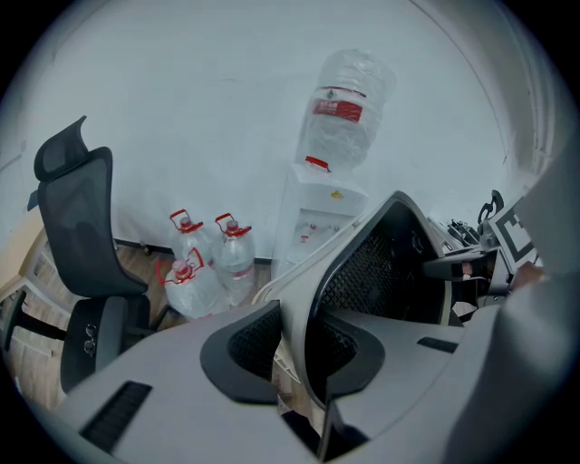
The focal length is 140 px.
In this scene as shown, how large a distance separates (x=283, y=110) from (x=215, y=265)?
34.96 inches

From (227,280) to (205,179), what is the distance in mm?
606

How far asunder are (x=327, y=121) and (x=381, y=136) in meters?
0.45

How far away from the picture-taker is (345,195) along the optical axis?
47.3 cm

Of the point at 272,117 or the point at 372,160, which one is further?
the point at 372,160

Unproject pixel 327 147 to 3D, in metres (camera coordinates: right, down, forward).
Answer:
(0.136, -0.302, 0.423)

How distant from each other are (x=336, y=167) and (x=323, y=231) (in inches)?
10.94

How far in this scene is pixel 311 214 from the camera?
1.733 feet

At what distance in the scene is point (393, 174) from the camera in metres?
0.69

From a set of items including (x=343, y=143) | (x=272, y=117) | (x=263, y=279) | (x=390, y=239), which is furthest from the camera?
(x=263, y=279)

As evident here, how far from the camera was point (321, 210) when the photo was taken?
515mm

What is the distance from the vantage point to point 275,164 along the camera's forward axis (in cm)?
63.4

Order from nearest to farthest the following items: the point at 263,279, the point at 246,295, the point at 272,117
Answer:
the point at 272,117 < the point at 246,295 < the point at 263,279

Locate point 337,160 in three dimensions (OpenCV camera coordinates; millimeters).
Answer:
(183, -273, 463)

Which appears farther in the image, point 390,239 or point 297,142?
point 297,142

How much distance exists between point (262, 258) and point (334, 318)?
102.4cm

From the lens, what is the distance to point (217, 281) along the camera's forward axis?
654 mm

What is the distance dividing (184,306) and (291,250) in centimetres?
55.9

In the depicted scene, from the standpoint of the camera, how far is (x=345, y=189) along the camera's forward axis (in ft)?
1.50

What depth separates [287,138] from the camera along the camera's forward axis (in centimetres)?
55.9

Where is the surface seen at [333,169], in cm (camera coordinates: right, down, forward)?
(17.7, -24.9, 49.4)

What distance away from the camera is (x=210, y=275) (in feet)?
1.96

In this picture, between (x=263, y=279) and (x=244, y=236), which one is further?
(x=263, y=279)
